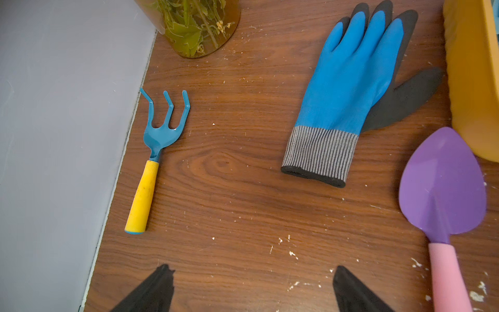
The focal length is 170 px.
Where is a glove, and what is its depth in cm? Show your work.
Pixel: (350, 80)
Opposite edges: (333, 186), (402, 12)
Size in pixels = √((402 - 333)² + (186 - 12)²) = 187 px
Real size ≈ 22.3 cm
Distance = focal length · real size / size in pixels = 170 · 22.3 / 187 = 20.3 cm
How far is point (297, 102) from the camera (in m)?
0.25
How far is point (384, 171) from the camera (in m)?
0.21
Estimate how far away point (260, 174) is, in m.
0.24
